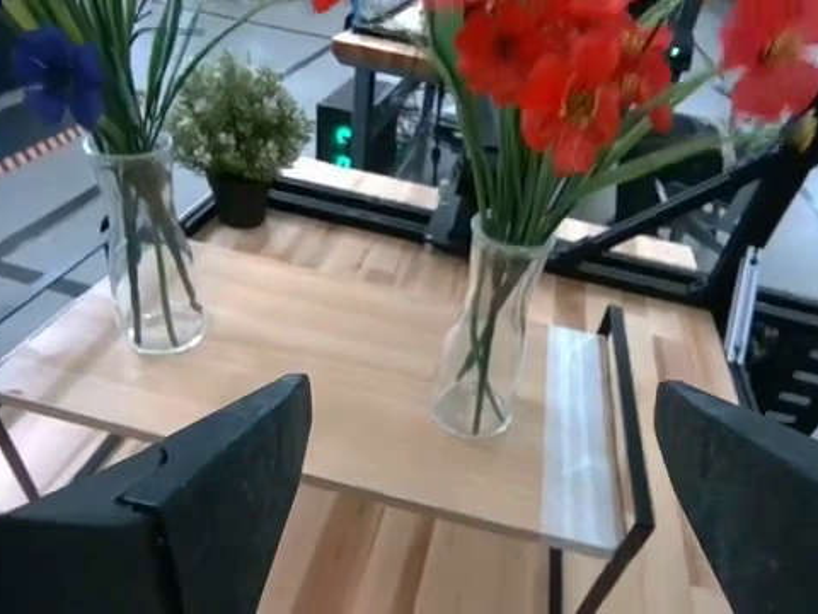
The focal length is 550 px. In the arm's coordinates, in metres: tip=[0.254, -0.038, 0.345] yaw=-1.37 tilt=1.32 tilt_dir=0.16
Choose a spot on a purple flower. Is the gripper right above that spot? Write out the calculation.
Purple flower: at (57, 65)
Where the gripper would land: below the picture
Error right in the picture ≈ -0.165 m
Error up in the picture ≈ 0.149 m
Picture right, in the arm's axes = (cos(yaw), sin(yaw)) = (cos(-1.37), sin(-1.37)) = (0.199, -0.980)
Picture up, in the arm's axes = (-sin(yaw), cos(yaw)) = (0.980, 0.199)
Move = error right × picture right + error up × picture up = -0.165 × (0.199, -0.980) + 0.149 × (0.980, 0.199) = (0.113, 0.191) m
New position = tip + move = (0.254, -0.038) + (0.113, 0.191) = (0.367, 0.153) m
Length of the move = √(0.113² + 0.191²) = 0.222 m
Lined up (within 0.02 m)? 0.222 ≥ 0.02, so no
